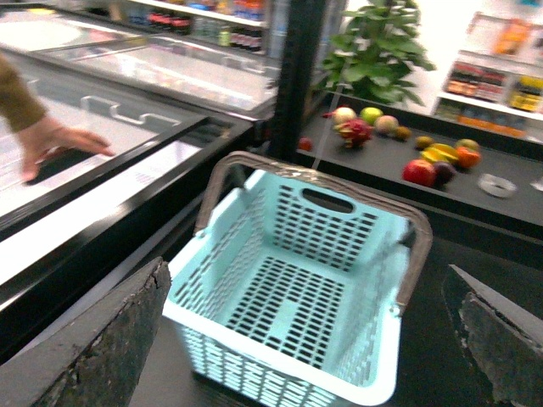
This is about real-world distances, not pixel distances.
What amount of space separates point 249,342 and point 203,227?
0.574 feet

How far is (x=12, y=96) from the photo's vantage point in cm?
54.1

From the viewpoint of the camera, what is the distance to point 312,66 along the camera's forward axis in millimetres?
852

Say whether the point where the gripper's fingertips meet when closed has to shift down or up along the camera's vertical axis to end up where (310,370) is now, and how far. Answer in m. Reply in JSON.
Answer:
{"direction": "down", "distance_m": 0.142}

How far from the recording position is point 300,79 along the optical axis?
33.75 inches

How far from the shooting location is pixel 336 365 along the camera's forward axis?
0.527 m

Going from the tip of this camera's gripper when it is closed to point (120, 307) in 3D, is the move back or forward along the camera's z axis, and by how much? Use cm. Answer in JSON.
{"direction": "back", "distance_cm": 2.7}

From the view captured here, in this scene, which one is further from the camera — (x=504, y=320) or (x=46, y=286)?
(x=46, y=286)

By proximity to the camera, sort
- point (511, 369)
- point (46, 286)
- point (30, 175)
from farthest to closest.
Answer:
point (30, 175) > point (46, 286) > point (511, 369)

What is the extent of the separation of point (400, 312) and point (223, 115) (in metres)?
0.730

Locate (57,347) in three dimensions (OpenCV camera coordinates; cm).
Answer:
(-4.1, 2.6, 6.4)

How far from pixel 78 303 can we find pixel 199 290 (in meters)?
0.182

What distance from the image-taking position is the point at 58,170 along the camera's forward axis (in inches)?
24.50

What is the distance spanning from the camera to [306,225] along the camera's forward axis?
0.686 m

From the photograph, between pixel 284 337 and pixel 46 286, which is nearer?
pixel 46 286

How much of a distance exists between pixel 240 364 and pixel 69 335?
1.213 feet

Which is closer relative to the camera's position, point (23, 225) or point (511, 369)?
point (511, 369)

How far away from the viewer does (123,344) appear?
7.6 centimetres

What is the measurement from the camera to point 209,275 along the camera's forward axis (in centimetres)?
50.2

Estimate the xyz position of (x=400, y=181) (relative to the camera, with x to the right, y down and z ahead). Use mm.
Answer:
(374, -78, 981)

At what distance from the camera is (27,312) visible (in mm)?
416

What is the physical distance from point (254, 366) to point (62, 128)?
0.538m

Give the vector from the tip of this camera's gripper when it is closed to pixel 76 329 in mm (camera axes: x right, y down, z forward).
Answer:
(-50, 6, -33)

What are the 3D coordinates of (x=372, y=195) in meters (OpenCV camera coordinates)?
(0.120, -0.015, 0.401)

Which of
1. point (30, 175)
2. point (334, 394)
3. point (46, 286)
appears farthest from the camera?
point (30, 175)

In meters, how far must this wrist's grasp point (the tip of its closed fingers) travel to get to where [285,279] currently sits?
0.597
